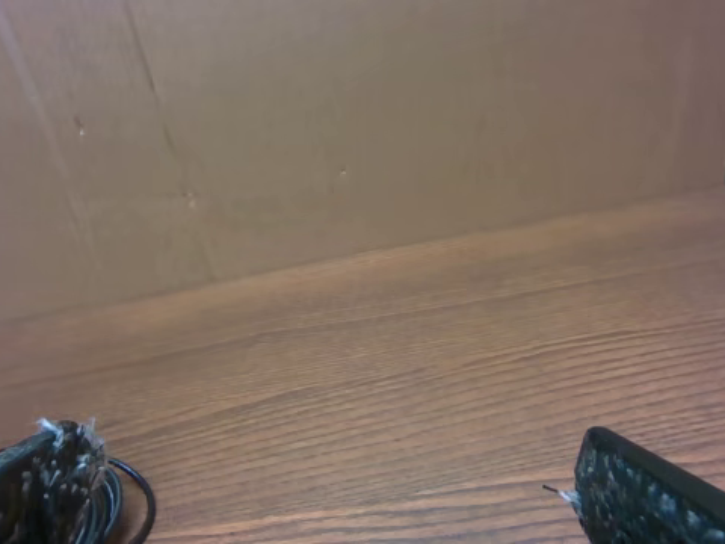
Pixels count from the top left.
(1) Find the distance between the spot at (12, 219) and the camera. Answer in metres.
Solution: 0.591 m
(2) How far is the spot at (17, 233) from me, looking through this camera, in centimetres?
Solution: 59.9 cm
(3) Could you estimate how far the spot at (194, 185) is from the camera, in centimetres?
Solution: 58.9 cm
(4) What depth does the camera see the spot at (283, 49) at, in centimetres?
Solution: 53.1 cm
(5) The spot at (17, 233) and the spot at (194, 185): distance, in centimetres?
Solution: 24.0 cm
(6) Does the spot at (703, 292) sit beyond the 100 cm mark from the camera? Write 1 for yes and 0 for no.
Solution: 0
